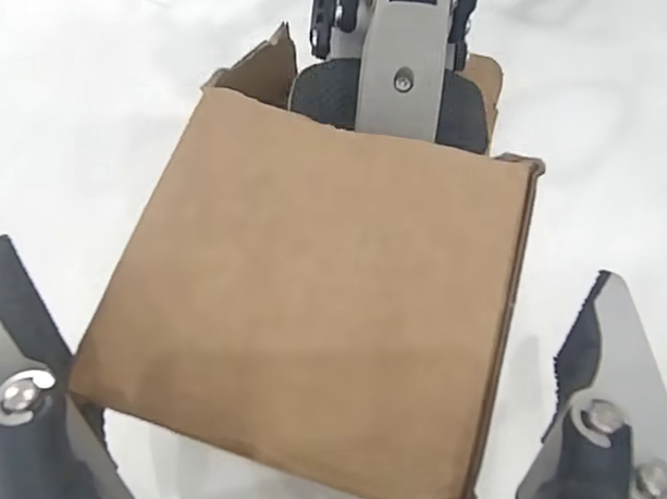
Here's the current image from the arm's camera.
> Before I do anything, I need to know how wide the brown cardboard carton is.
3.3in
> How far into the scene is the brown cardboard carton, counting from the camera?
4.3in
